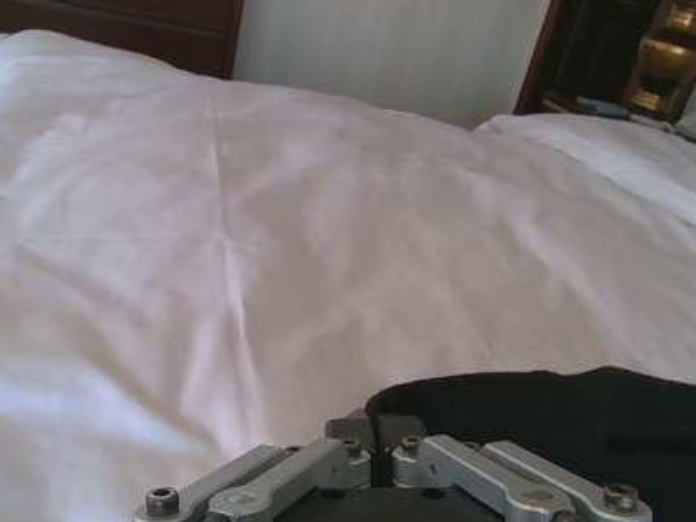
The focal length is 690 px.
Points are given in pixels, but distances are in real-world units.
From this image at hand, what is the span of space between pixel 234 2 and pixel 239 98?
67.02 inches

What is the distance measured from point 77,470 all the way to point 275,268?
0.939ft

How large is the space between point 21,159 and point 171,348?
0.389m

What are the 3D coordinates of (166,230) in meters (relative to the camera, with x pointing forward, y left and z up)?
(0.636, 0.170, 0.028)

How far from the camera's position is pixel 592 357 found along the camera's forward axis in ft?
2.041

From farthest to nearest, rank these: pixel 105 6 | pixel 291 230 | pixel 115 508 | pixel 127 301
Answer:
pixel 105 6
pixel 291 230
pixel 127 301
pixel 115 508

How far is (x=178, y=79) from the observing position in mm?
1139

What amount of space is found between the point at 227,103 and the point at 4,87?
32.0 centimetres

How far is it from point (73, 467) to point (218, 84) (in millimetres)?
920

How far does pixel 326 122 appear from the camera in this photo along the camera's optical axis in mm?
1131

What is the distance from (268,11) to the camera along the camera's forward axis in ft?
10.255

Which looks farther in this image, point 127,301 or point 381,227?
point 381,227

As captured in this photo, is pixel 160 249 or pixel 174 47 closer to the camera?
pixel 160 249

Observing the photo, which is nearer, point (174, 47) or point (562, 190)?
point (562, 190)

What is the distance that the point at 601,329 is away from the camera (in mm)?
679

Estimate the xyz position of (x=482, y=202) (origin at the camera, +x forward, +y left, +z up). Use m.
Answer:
(0.964, -0.188, 0.081)

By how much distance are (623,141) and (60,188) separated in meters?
1.131

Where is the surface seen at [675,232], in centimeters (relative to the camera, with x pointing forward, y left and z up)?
(106.6, -50.5, 4.4)

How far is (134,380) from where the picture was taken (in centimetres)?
43.3

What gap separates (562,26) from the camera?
3.388 meters

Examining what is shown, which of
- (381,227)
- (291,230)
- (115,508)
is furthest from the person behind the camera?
(381,227)

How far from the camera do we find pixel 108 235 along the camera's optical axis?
60.9 cm

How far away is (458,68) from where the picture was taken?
3.479 m
